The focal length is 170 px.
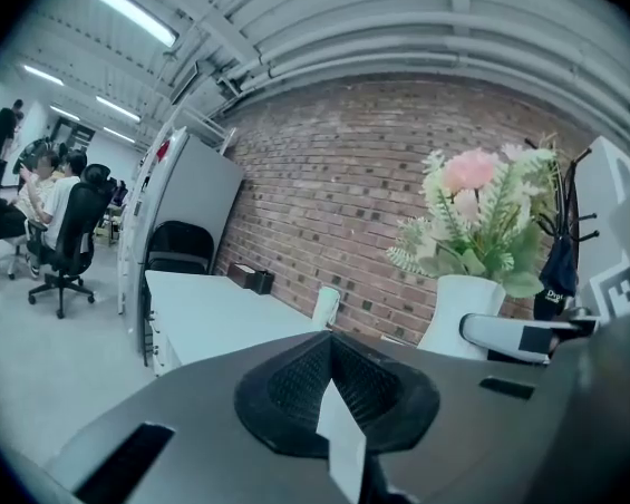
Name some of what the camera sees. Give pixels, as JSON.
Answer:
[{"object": "flowers", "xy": [474, 209]}]

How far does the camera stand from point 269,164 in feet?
3.852

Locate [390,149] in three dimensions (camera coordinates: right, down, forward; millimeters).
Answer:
(394, -541, 755)

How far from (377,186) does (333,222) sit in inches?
11.19

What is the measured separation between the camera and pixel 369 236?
75.5cm

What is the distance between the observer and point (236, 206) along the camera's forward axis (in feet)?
4.190

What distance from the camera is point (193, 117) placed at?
110.8cm

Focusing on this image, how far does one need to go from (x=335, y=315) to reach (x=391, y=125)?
3.493 ft

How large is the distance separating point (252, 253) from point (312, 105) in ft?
4.053

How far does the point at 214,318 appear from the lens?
54.2 cm

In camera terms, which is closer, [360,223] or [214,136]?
[360,223]

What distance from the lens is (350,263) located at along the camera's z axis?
779 mm

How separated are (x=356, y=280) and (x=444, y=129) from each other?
92.9 cm

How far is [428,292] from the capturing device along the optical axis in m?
0.601

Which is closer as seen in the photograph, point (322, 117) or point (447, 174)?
point (447, 174)

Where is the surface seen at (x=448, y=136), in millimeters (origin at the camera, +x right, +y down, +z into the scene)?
(681, -601, 615)

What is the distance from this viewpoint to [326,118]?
3.261ft

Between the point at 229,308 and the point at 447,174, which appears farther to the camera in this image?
the point at 229,308
